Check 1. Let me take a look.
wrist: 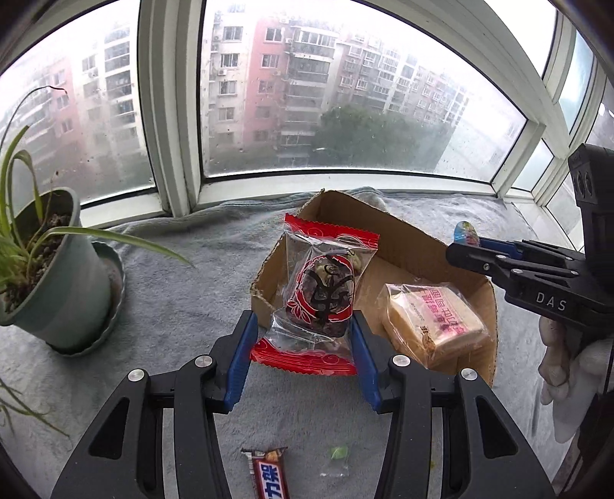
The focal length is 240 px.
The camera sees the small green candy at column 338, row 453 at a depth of 15.0 centimetres.
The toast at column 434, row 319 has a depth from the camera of 19.2 centimetres.
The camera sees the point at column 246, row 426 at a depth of 16.2 centimetres.
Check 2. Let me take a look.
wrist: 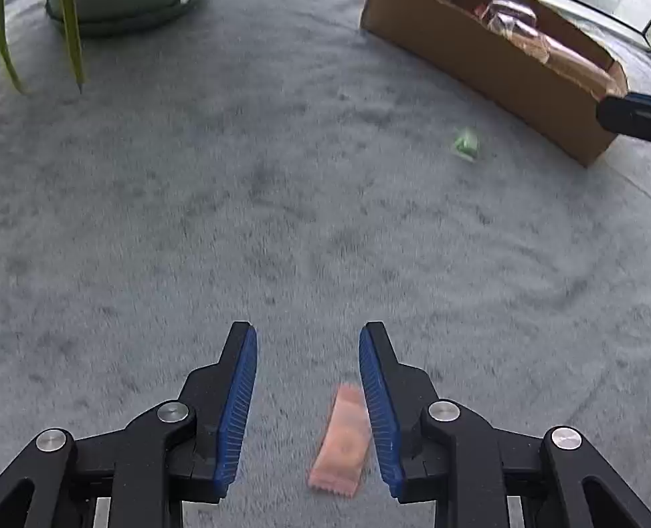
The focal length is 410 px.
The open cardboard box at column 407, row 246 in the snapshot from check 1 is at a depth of 28.0 centimetres.
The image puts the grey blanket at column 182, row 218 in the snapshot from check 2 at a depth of 20.4 centimetres.
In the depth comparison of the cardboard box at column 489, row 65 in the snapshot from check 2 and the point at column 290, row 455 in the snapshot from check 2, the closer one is the point at column 290, row 455 in the snapshot from check 2.
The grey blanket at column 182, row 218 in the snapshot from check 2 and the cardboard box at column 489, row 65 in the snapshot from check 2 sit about 26.5 centimetres from each other.
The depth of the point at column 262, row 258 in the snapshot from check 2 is 20.4 centimetres.
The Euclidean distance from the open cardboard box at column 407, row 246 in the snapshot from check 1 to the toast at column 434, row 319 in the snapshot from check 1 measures 11.4 centimetres.
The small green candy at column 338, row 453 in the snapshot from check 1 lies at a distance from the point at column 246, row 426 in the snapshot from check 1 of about 8.4 centimetres.
